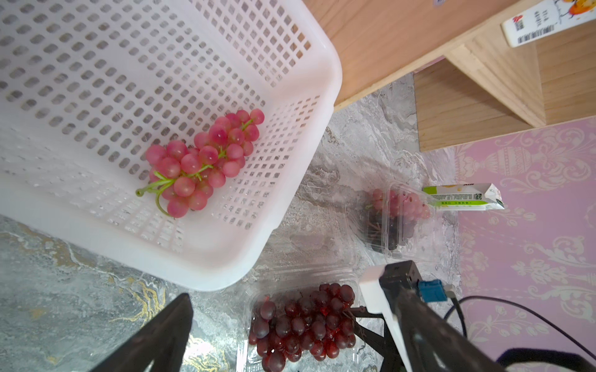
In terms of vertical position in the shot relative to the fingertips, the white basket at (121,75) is further up.
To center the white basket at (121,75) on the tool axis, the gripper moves 176 mm left and 84 mm up.
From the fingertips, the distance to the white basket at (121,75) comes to 260 mm.
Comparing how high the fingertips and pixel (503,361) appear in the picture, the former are higher.
